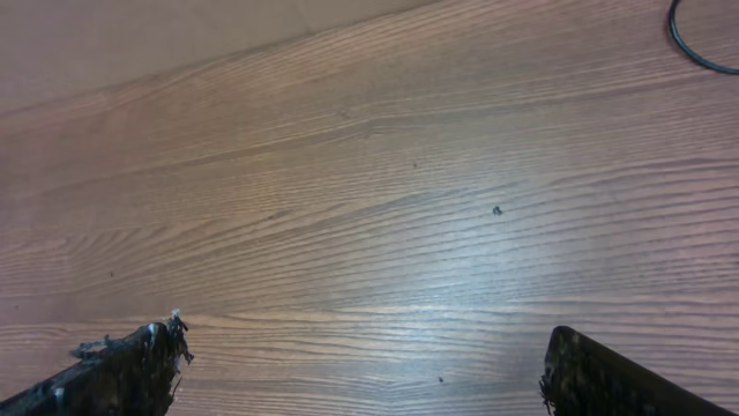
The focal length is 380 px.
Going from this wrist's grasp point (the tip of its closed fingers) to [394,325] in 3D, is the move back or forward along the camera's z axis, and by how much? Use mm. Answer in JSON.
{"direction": "forward", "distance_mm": 293}

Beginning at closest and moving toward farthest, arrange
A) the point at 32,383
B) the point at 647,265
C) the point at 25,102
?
the point at 647,265, the point at 32,383, the point at 25,102

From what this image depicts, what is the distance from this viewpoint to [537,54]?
16.59 inches

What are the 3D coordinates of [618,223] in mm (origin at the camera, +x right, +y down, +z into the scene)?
(239, 17, 353)

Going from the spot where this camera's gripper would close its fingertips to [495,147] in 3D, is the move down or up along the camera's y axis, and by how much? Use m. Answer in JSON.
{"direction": "up", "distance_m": 0.099}

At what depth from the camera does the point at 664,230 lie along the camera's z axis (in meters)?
0.340

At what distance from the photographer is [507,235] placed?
379 mm

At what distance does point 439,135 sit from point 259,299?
0.283 meters

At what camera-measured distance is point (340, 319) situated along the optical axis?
405 mm

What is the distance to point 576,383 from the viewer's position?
0.269 feet

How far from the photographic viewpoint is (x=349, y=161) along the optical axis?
45.4 centimetres

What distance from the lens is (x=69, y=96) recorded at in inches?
25.45

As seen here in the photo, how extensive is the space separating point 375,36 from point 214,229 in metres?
0.329

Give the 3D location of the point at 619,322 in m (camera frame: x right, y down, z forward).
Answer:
(0.226, 0.104, 0.331)

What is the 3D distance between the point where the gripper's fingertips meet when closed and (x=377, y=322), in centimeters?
31.1

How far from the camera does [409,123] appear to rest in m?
0.444

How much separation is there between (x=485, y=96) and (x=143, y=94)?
524 millimetres

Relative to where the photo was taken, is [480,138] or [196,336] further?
[196,336]

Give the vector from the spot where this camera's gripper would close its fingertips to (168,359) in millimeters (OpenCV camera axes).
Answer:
(-46, 1, -8)

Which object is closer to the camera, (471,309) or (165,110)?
(471,309)

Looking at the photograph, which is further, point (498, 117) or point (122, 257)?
point (122, 257)

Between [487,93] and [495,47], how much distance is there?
0.060 m

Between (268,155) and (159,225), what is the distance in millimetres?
183

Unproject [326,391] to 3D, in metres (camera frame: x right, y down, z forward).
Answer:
(-0.042, 0.193, 0.389)

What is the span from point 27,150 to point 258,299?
54.4 cm

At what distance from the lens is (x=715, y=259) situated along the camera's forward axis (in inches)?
12.74

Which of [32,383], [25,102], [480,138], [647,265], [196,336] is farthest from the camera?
[25,102]
